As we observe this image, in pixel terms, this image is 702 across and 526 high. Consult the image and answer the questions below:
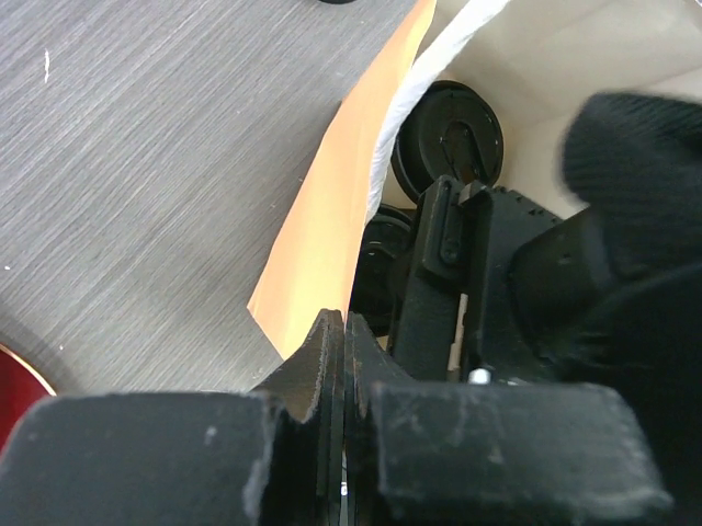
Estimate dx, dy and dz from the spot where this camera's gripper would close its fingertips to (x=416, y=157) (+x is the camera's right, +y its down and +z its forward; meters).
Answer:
(0.043, -0.085, 0.118)

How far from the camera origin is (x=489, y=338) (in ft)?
0.450

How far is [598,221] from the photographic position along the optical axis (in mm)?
121

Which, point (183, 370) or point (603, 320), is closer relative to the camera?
point (603, 320)

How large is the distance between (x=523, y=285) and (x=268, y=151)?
289 mm

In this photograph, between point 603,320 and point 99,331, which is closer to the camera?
point 603,320

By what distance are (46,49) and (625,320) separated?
420mm

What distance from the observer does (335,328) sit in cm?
12.2

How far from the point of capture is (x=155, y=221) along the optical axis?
35.5 centimetres

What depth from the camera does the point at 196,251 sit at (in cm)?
36.4

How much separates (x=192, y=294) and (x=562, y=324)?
307 millimetres

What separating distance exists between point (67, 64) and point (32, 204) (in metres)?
0.114

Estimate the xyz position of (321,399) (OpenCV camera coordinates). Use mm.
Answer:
(-5, 24, 76)

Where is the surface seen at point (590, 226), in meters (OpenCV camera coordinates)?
(0.069, -0.011, 0.124)

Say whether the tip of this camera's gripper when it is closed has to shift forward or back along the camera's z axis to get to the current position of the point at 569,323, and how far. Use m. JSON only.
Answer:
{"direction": "back", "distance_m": 0.022}

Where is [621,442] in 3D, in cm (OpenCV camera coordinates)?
(2.0, 1.3, 3.2)

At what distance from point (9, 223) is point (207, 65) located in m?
0.200

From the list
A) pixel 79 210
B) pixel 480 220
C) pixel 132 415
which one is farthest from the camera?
pixel 79 210

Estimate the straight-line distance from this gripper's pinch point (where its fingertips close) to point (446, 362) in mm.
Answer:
42

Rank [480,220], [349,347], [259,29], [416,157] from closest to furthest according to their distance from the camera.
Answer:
[349,347] → [480,220] → [416,157] → [259,29]

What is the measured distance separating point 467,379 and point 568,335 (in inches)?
1.30

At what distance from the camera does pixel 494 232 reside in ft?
0.516

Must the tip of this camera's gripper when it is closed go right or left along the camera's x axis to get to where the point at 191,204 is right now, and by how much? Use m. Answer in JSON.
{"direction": "left", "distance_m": 0.132}

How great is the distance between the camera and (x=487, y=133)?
0.285 m

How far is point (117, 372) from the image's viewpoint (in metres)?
0.350

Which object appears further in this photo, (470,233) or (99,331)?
(99,331)

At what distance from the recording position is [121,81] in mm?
345
